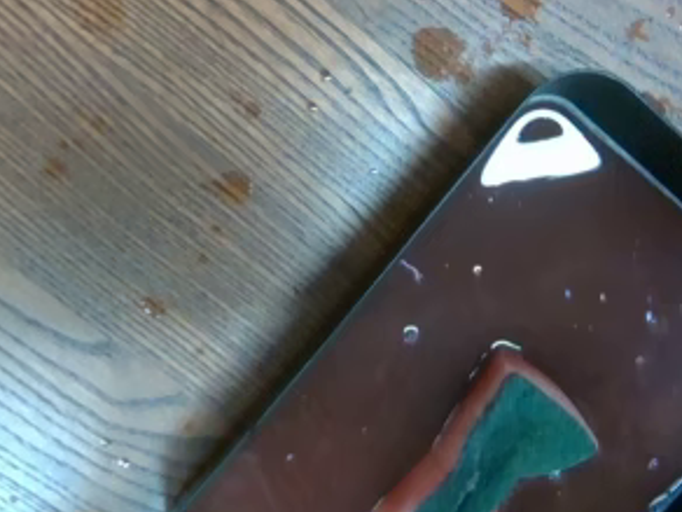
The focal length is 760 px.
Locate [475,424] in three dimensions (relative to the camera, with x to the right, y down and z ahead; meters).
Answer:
(0.054, 0.069, 0.315)

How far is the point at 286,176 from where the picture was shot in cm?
30.8

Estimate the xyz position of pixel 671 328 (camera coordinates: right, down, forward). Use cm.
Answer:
(13.9, 3.1, 33.4)

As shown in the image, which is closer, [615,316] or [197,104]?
[197,104]

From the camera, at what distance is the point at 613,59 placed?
314mm

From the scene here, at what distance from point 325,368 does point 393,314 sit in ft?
0.119

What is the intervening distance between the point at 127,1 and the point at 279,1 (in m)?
0.058

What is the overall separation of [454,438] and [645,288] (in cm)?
10.1

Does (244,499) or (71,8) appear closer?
(71,8)

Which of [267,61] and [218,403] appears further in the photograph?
[218,403]

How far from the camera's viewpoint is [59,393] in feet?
1.030

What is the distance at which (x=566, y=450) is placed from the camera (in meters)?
0.314

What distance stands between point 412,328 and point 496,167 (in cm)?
7.4

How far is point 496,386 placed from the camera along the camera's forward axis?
314 mm

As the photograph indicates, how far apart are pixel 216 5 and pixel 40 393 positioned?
17.6 centimetres

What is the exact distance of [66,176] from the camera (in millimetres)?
298

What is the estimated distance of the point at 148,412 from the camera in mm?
319

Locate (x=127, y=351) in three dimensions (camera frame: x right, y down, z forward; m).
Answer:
(-0.091, 0.041, 0.314)

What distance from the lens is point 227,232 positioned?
1.016 feet

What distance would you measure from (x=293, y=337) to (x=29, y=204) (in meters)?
0.122

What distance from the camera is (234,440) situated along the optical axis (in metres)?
0.326
